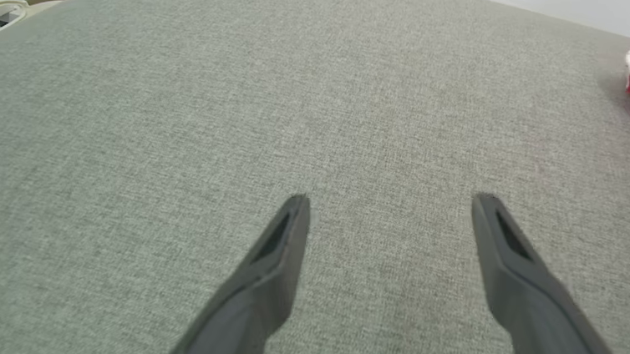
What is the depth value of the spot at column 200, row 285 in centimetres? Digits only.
16.2
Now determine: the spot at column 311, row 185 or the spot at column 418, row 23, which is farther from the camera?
spot at column 418, row 23
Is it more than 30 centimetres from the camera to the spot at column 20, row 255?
no
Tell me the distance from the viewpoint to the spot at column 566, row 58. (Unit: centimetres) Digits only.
27.9
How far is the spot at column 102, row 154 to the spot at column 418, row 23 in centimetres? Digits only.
22.5
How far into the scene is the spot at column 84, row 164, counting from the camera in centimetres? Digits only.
19.8
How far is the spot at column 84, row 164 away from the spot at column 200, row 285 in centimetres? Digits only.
8.3
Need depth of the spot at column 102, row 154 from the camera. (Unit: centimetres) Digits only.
20.2
